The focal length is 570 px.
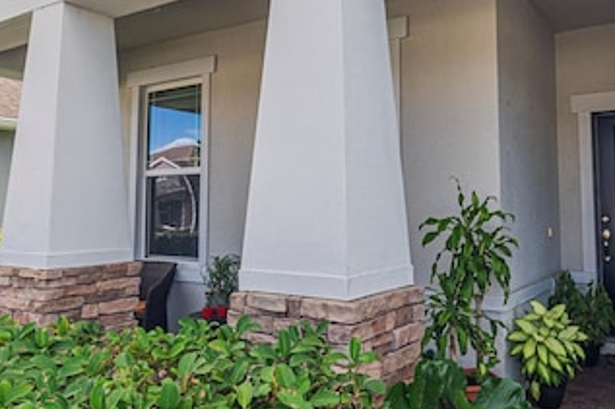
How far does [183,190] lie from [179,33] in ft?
5.93

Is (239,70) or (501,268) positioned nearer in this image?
(501,268)

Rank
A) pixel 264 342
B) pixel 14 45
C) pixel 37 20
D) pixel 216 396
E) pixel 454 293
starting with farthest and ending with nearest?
pixel 14 45, pixel 37 20, pixel 454 293, pixel 264 342, pixel 216 396

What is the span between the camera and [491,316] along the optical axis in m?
4.22

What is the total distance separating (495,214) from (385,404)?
1.74 m

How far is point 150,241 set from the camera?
708cm

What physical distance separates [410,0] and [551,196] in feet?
8.13

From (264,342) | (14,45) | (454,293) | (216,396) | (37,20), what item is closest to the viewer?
(216,396)

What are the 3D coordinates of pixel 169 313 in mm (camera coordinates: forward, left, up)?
(6654, 1533, -1212)

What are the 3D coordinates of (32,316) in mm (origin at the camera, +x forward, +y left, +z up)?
(4023, 1833, -743)

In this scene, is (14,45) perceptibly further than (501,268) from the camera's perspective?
Yes

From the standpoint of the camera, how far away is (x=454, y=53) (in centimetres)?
440

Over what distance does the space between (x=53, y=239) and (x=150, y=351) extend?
205 cm

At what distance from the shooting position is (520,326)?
13.3ft

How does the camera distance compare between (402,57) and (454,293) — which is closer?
(454,293)

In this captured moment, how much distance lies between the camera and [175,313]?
6.62 m

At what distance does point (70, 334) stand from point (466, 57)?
11.0ft

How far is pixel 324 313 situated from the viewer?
2662mm

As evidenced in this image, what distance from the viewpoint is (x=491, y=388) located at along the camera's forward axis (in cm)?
256

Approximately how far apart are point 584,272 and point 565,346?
2.05 m

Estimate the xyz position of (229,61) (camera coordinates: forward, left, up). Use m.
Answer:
(6.18, 0.83, 1.58)

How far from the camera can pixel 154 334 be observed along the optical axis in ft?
8.56

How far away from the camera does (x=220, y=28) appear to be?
6.18m
